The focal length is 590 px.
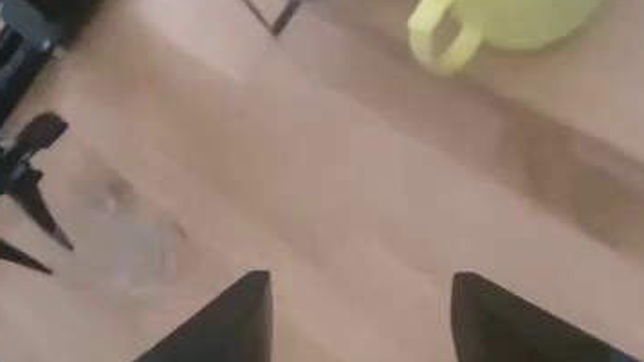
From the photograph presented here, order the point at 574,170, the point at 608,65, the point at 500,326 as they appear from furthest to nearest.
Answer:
the point at 574,170 → the point at 608,65 → the point at 500,326

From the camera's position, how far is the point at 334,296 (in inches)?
18.51

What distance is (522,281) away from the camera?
423mm

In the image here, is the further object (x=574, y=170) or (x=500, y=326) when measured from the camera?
(x=574, y=170)

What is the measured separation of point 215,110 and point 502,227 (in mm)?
290

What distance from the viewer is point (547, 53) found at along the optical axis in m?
0.32

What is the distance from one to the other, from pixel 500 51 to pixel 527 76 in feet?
0.07

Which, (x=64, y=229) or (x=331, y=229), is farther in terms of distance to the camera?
(x=64, y=229)

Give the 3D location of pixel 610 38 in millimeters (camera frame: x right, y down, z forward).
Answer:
(151, -74, 309)

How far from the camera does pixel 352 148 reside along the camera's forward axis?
504 mm

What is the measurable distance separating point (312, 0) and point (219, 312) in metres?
0.28

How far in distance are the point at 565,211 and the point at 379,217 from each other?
0.458 ft

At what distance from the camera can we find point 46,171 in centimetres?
63.0

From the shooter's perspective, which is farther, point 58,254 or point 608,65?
point 58,254

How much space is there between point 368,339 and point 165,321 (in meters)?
0.19

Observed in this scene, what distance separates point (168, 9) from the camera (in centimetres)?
63.4

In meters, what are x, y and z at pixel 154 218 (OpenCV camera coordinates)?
(-0.160, 0.036, 0.559)

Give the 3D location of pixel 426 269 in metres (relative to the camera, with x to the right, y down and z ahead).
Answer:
(0.080, 0.068, 0.450)

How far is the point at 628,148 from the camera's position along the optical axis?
292 mm

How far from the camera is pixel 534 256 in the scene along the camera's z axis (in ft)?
1.39

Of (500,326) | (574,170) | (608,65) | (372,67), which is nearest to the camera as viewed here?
(500,326)

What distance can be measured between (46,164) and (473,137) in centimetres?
44.9

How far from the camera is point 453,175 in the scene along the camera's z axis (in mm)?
465
